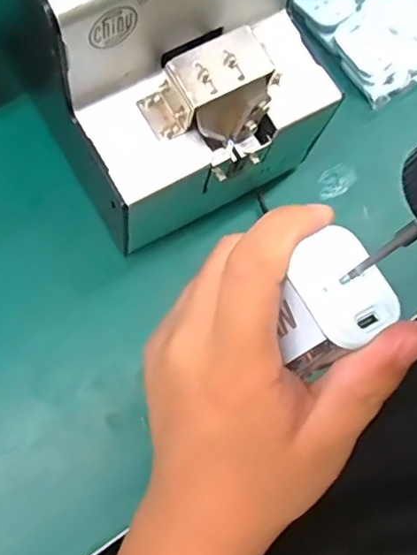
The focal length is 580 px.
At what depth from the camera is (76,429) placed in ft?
1.021

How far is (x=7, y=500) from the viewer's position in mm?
296

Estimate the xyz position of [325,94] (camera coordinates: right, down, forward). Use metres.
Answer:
(0.057, -0.091, 0.298)

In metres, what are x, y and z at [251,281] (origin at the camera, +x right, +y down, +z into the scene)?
(0.013, 0.001, 0.185)

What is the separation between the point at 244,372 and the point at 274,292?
0.093 feet

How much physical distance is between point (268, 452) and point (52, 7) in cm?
17.9

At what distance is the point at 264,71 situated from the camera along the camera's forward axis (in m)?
0.267

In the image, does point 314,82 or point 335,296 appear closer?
point 335,296

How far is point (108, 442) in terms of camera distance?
31.4 centimetres

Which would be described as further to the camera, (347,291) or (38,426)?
(38,426)

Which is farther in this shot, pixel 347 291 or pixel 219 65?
pixel 219 65

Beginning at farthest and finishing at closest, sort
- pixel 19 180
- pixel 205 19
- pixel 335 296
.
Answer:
pixel 19 180, pixel 205 19, pixel 335 296

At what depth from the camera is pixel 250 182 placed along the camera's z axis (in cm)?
33.2

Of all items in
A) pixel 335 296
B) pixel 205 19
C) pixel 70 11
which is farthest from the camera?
pixel 205 19

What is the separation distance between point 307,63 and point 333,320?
0.164 m

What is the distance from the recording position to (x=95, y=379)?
1.055ft

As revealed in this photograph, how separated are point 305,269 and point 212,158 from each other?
107mm

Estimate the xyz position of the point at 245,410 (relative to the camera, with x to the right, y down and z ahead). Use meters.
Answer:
(0.012, 0.045, 0.197)

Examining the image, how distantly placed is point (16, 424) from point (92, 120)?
16.5 cm

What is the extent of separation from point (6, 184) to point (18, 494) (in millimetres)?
181

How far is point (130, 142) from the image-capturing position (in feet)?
0.898

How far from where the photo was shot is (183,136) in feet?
0.907

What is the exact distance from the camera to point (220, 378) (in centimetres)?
19.6
